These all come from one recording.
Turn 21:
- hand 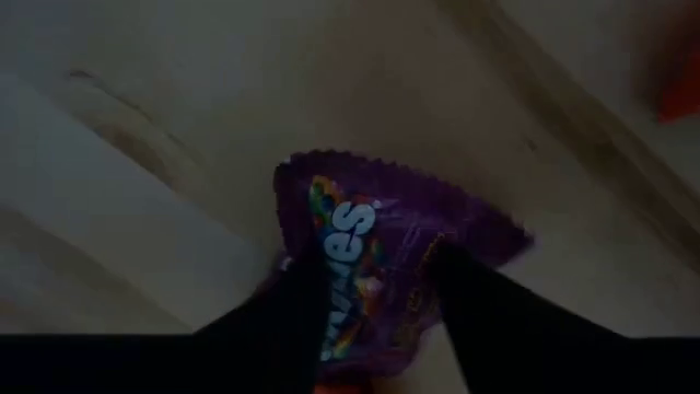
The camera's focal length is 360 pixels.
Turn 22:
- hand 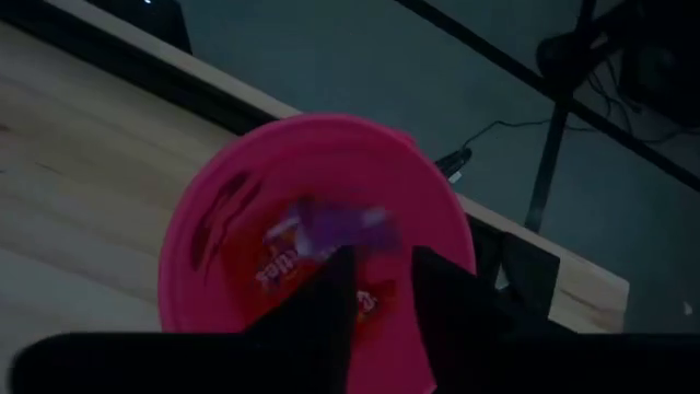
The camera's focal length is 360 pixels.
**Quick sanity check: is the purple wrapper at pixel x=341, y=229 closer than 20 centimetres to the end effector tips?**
Yes.

